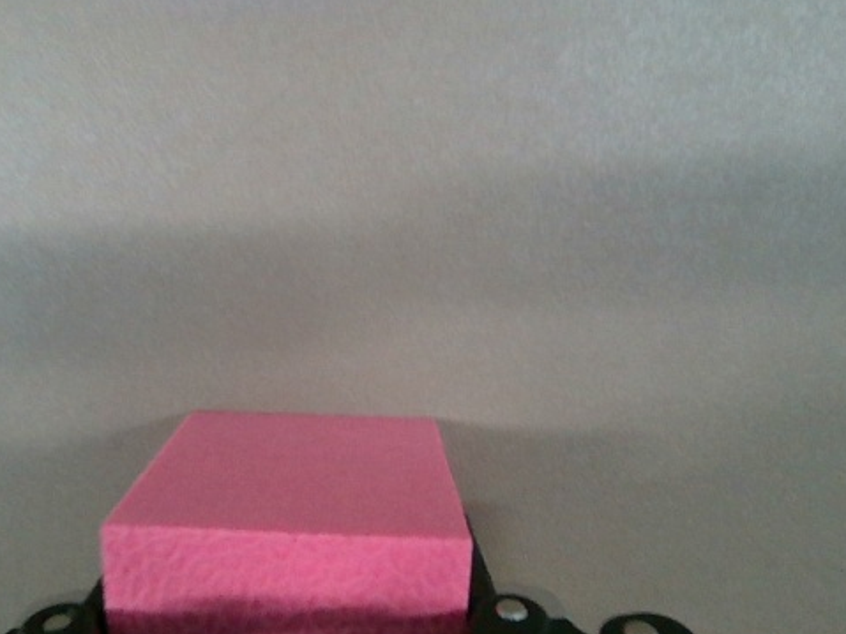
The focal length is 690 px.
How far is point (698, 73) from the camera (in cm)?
15.1
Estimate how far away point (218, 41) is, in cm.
15.4
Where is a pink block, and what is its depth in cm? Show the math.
Pixel: (288, 553)
Opposite edges: (103, 562), (470, 562)
Size in the image = 470 - 103 = 367 px
Physical size: about 6.1 cm
Distance from the camera = focal length * physical size / size in the image = 690 * 6.1 / 367 = 11.5 cm
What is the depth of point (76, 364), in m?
0.17
